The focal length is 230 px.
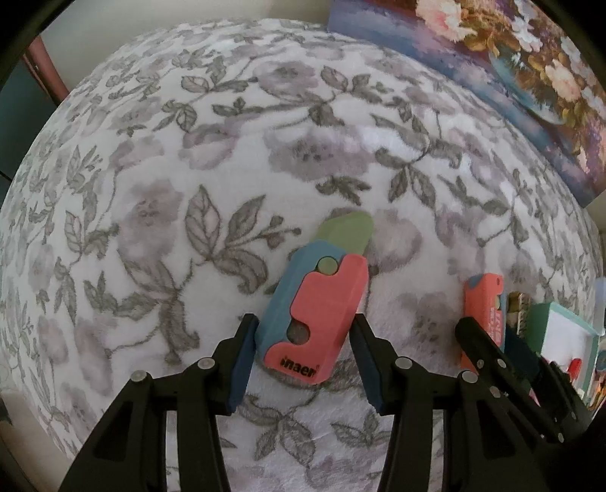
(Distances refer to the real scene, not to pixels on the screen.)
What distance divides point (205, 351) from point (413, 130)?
238 millimetres

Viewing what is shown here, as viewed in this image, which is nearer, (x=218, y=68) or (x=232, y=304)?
(x=232, y=304)

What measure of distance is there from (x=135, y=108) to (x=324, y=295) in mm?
274

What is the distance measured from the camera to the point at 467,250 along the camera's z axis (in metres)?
0.146

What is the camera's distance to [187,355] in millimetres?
122

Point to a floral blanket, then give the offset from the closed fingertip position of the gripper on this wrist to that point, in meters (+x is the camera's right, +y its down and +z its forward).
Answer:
(189, 151), offset (-0.087, -0.120, 0.021)

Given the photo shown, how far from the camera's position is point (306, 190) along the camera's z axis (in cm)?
14.9

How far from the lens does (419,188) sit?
0.507 feet

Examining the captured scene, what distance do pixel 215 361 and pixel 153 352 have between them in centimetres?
8.0

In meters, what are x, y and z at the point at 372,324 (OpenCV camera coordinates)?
(0.043, 0.039, 0.132)

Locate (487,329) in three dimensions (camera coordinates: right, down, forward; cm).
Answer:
(12.2, 4.6, 11.2)

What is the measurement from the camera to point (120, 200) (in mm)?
141

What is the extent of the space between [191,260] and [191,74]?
22.5 cm

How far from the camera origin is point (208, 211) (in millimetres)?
142

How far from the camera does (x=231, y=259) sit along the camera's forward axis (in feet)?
0.449

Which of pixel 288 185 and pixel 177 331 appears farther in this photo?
pixel 288 185

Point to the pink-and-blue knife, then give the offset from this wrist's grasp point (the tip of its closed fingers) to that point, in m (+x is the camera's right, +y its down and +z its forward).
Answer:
[322,303], offset (0.010, -0.014, -0.019)

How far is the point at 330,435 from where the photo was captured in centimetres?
11.5
